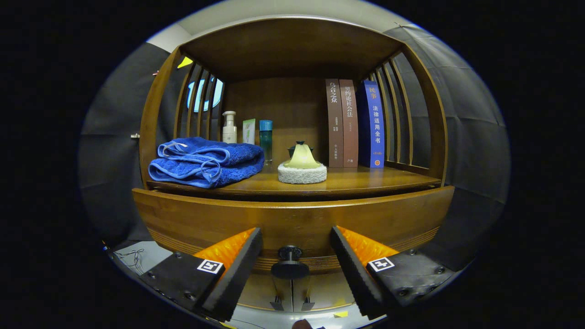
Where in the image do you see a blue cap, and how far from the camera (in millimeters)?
[266, 125], 389 millimeters

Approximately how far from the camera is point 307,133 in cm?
49.5

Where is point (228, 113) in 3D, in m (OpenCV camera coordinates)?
(-0.197, -0.193, 0.375)

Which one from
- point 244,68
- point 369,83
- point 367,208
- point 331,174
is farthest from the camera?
point 244,68

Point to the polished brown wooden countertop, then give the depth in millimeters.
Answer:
(365, 180), 207 millimeters

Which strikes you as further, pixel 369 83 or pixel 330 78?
pixel 330 78

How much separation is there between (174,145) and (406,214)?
1.164 feet

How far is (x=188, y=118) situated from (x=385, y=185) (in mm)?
447

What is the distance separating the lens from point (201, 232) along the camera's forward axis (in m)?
0.13

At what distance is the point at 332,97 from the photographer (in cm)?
32.1

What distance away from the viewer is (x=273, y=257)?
0.438 feet

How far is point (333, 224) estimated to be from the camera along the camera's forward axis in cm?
13.2

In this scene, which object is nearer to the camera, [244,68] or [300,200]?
[300,200]

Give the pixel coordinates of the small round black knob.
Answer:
(289, 267)

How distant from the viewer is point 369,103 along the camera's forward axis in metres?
0.31

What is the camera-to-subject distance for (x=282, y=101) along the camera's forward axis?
0.47 metres

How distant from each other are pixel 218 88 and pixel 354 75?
0.51 metres

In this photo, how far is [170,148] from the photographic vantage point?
7.19 inches

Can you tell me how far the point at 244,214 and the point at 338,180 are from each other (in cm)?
14.4

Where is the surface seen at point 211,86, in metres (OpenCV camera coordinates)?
(-0.284, -0.323, 0.361)

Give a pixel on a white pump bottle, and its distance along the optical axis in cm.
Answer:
(229,128), 38.8 cm
